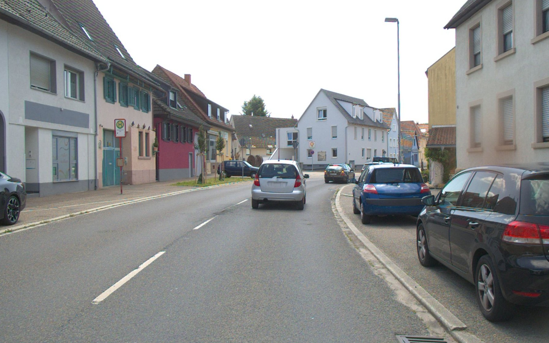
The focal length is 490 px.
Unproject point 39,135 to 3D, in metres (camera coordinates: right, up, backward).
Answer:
(-9.12, 1.33, -19.30)

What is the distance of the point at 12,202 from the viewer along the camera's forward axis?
11.7 metres

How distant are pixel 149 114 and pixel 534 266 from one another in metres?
30.2

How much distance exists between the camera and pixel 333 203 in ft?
61.5

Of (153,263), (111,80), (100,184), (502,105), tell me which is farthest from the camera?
(111,80)

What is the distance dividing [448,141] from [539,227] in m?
22.4

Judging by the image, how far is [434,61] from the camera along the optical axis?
3039cm

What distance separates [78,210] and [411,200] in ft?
31.6

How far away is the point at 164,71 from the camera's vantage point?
154ft

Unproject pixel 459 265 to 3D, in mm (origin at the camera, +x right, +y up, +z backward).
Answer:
(2204, -1064, -5823)

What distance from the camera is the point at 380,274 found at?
700cm

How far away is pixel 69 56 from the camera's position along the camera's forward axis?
2153 centimetres

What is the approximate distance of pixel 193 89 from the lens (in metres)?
54.8

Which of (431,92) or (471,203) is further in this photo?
(431,92)

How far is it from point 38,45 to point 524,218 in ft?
63.3

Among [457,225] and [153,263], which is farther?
[153,263]

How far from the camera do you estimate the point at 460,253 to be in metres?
5.73

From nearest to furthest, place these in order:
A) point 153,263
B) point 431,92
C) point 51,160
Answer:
1. point 153,263
2. point 51,160
3. point 431,92

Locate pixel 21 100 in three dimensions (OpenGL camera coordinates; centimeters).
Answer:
(-917, 246, -1807)

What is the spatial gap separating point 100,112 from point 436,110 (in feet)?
64.5

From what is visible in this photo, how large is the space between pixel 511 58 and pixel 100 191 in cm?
1790

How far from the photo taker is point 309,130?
73.3 m

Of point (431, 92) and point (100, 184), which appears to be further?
point (431, 92)
